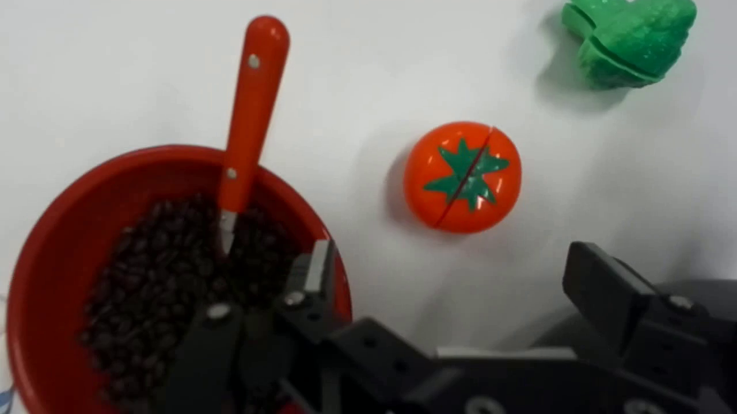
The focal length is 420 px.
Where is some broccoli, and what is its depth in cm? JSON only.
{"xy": [639, 45], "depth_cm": 19.5}
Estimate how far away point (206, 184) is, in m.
0.23
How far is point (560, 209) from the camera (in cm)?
24.1
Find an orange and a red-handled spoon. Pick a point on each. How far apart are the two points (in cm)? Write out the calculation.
Orange: at (461, 201), depth ≈ 19.7 cm
Red-handled spoon: at (250, 114), depth ≈ 17.3 cm
Offset in the image plane ≈ 9.8 cm
Depth offset = 19.7 - 17.3 = 2.4 cm
Distance = √(offset in the image plane² + depth offset²) = √(9.8² + 2.4²) = 10.1 cm
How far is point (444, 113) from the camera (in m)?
0.25
